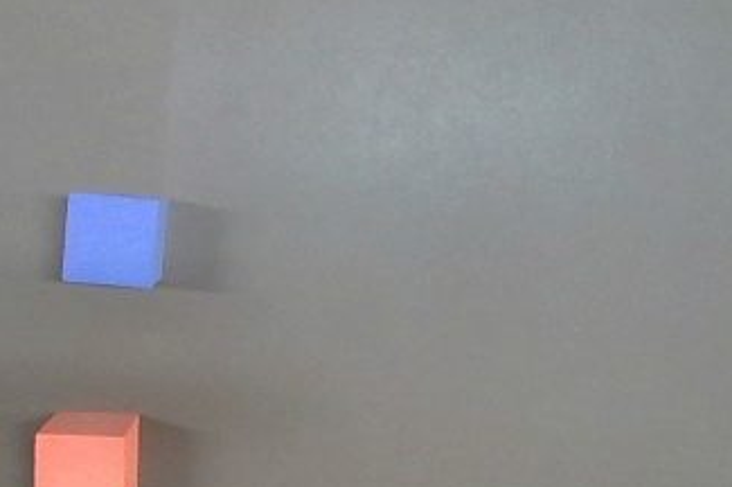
In OpenGL-style texture coordinates with v = 0 at the bottom of the image, which has the smaller v, the orange block @ <88, 449> or the blue block @ <113, 231>?
the orange block
Would the orange block @ <88, 449> get closer to the centre if the camera's view shifted left?
yes
The blue block @ <113, 231> would linger in the frame longest under a pan in which direction, left or right?
left
Suppose I mirror this picture across its vertical axis. Would the blue block @ <113, 231> then appear on the right or left?
right
